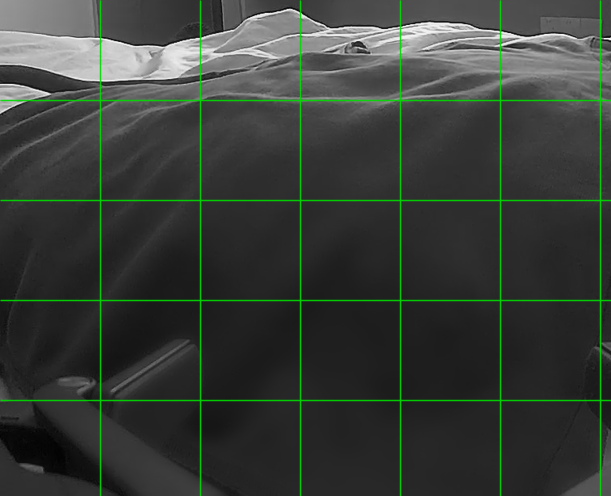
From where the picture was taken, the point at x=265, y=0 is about 2.210 m away.
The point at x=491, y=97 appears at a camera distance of 0.247 m.
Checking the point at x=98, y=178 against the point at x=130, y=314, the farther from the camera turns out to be the point at x=98, y=178.
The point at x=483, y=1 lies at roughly 2.231 m from the camera.
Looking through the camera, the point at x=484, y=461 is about 0.193 m away.
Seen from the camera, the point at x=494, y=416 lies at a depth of 0.195 m.
